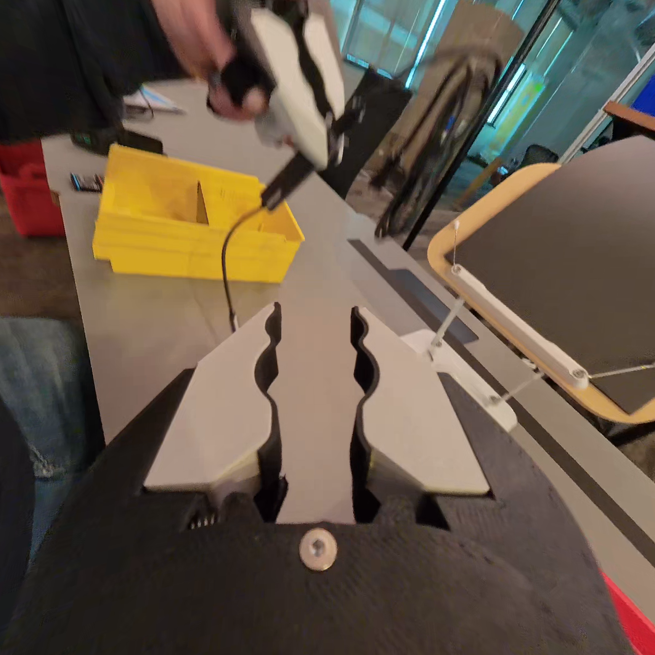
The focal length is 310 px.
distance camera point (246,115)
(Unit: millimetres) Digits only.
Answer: 266
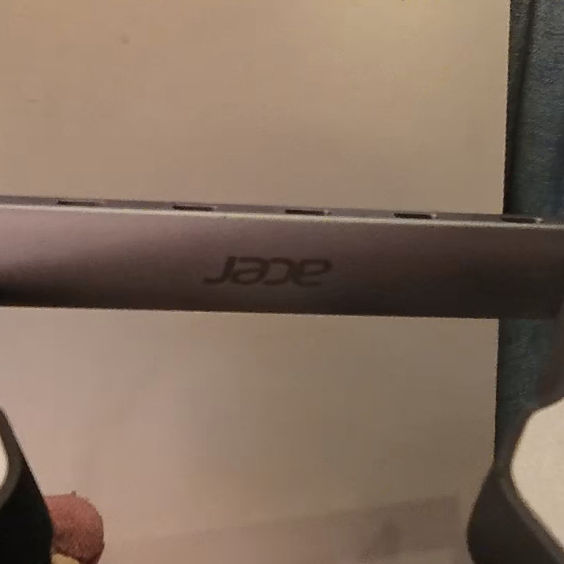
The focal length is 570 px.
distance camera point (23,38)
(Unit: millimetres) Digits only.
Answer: 236
